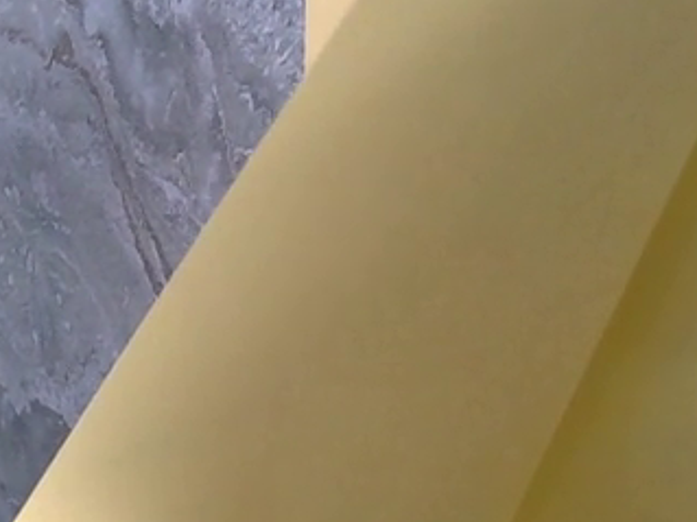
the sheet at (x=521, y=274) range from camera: 8 centimeters
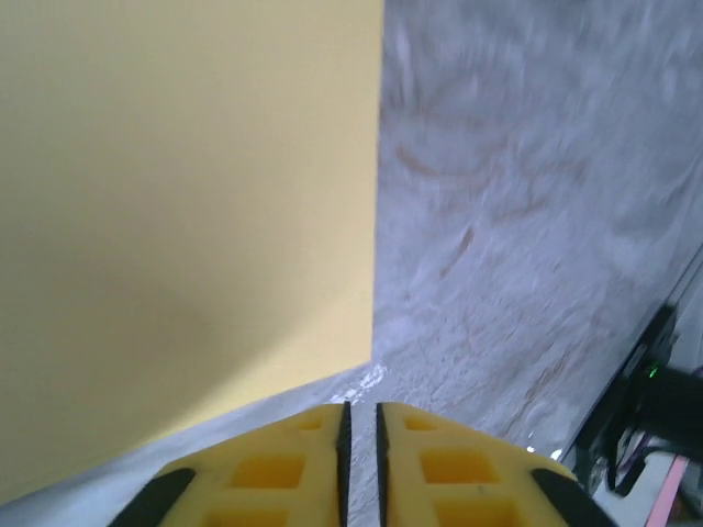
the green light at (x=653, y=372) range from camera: 35 centimeters
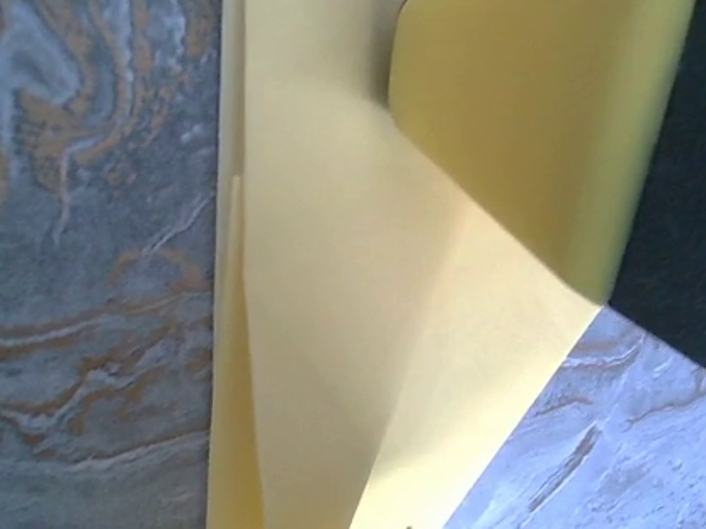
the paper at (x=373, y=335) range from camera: 10 centimeters
